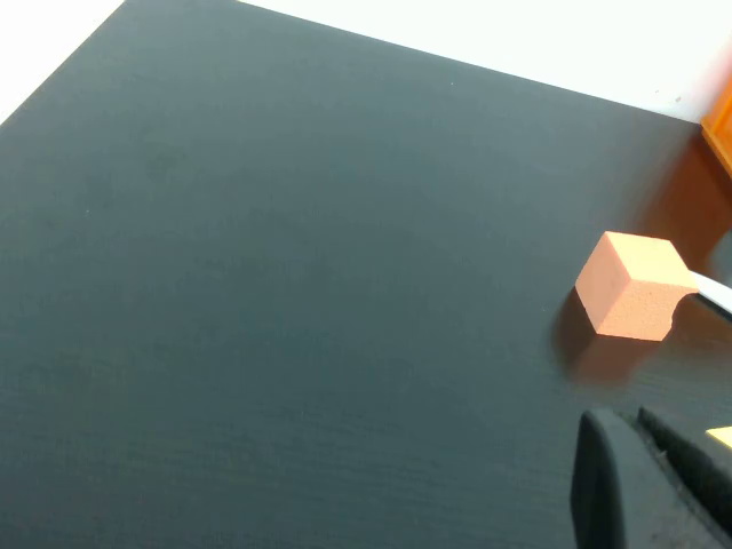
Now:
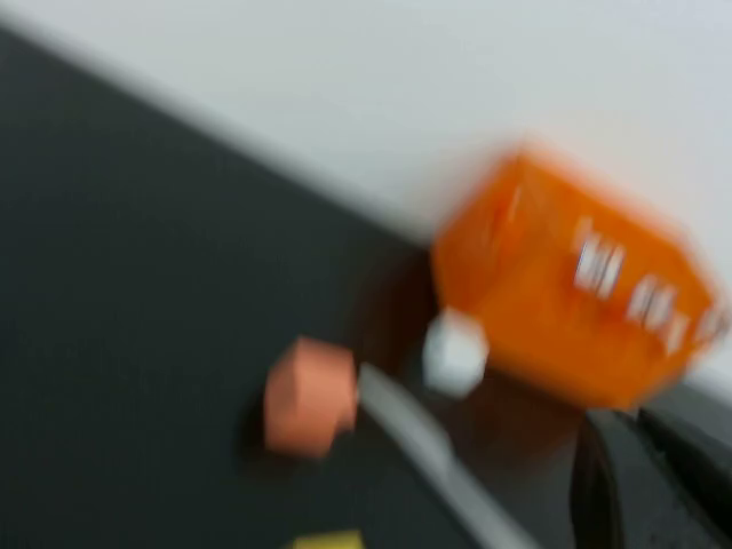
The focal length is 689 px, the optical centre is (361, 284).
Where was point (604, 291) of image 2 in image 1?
out of view
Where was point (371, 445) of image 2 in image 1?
[717, 339]
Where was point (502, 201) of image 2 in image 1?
out of view
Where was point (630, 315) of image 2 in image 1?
out of view
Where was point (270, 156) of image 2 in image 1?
[504, 94]
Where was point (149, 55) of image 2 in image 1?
[368, 29]
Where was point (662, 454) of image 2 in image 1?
on the gripper
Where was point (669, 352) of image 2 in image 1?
out of view
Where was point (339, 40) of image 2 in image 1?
out of view
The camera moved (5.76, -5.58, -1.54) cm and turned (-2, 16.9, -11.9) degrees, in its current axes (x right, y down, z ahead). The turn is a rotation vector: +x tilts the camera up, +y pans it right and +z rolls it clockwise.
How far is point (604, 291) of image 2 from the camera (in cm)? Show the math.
Same point in image 1: out of view, so can't triangulate
Depth ~ 51.3 cm
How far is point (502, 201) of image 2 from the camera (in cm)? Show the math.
Same point in image 1: out of view, so can't triangulate
Depth ~ 57.9 cm
